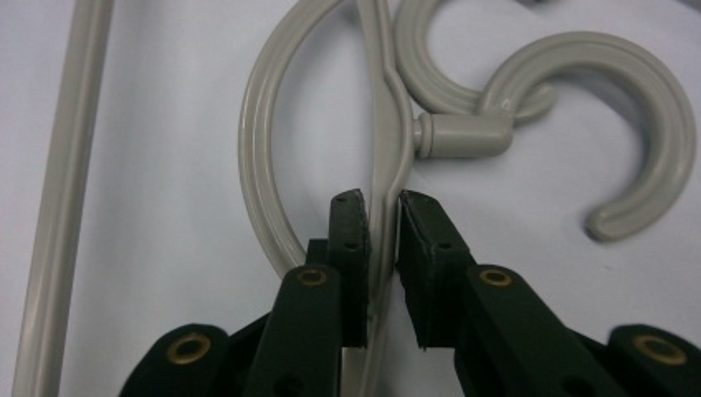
Can you see whether pixel [377, 154] or pixel [589, 119] is farther from the camera?
Answer: Pixel [589, 119].
Tell me the distance from the viewpoint to pixel [376, 124]. Answer in millimeters.
Answer: Approximately 97 mm.
Give the depth of pixel [245, 113] relative to the camera. Answer in millimeters.
Answer: Approximately 95 mm.
